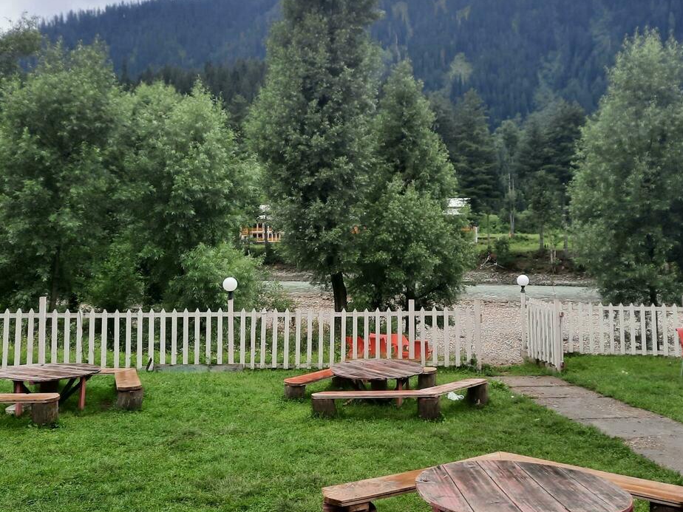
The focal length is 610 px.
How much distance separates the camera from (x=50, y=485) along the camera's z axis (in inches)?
211

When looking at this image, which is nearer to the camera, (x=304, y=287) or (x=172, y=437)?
(x=172, y=437)

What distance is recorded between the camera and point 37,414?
23.7 ft

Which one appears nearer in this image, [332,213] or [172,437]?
[172,437]

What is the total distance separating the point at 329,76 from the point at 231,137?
5.19 m

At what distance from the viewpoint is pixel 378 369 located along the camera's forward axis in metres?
8.27

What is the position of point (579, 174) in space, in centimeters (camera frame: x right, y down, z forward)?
(769, -263, 1932)

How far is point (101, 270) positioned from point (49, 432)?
11149mm

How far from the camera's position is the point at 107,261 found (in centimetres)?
1763

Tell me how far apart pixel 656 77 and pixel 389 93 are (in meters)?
8.03

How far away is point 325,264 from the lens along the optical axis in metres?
16.0

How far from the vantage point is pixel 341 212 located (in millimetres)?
15626

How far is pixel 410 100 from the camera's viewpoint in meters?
19.6

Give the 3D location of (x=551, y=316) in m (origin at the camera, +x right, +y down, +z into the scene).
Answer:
(3.92, 1.12, 11.38)

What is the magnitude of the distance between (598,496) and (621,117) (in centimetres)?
1674

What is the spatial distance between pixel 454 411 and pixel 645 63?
14.4 meters

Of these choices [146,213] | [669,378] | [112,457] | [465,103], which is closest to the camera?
[112,457]

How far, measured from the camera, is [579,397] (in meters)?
9.16

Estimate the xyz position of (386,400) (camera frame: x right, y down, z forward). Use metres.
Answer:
(0.62, 1.98, 8.55)

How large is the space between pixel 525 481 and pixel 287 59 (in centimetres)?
1415

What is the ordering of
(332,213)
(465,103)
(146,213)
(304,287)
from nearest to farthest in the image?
(332,213), (146,213), (304,287), (465,103)

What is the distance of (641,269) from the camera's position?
637 inches

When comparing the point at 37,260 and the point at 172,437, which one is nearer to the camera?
the point at 172,437
